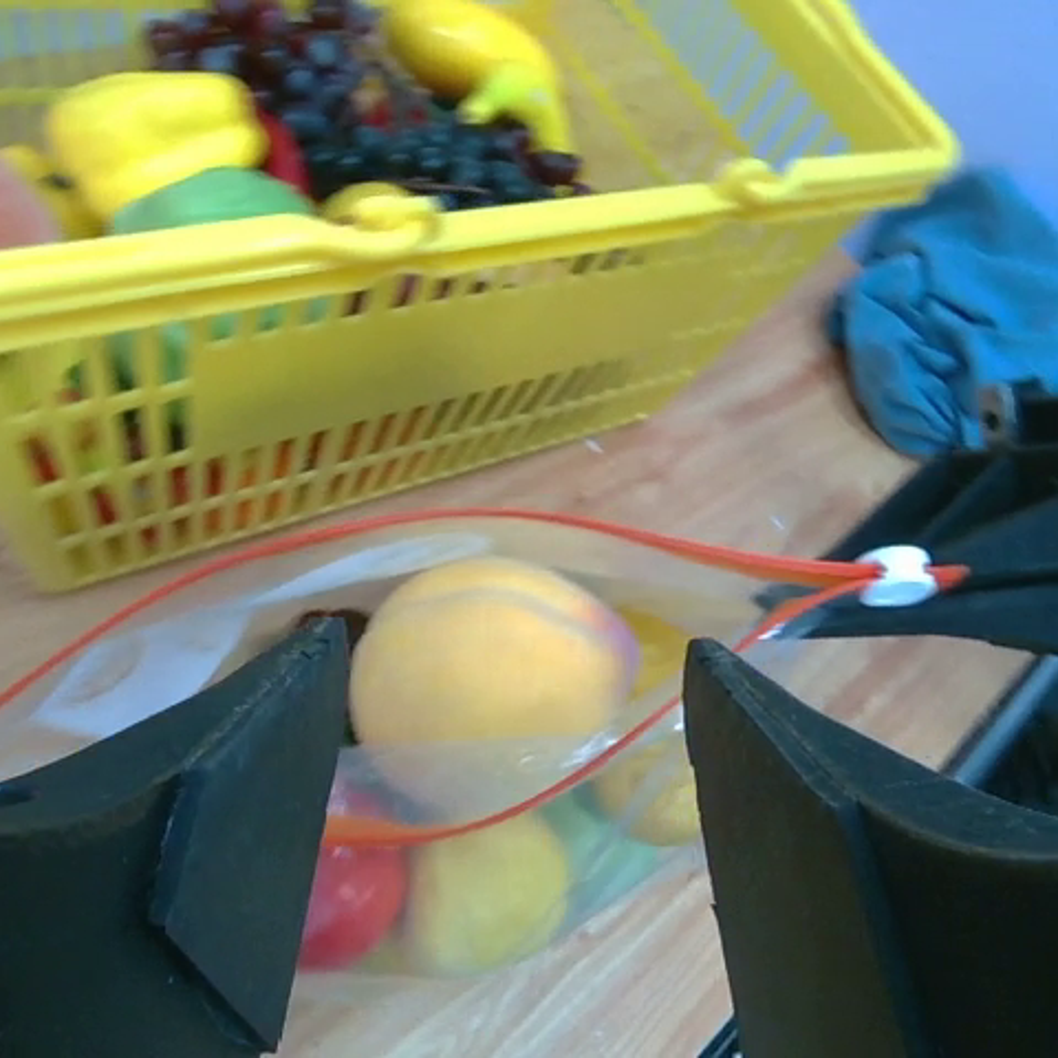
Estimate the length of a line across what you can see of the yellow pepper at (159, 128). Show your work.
True size: about 9.0 cm
Opposite edges: (60, 163), (249, 97)
Apparent size = sqrt((249 - 60)^2 + (163 - 97)^2) = 200 px
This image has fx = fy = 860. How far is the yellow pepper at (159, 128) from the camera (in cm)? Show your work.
Distance = focal length * true size / apparent size = 860 * 9.0 / 200 = 38.7 cm
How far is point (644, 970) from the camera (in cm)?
40.8
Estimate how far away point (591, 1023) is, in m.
0.389
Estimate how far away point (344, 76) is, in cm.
46.7
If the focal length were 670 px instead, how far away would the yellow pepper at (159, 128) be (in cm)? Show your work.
Distance = focal length * true size / apparent size = 670 * 9.0 / 200 = 30.1 cm
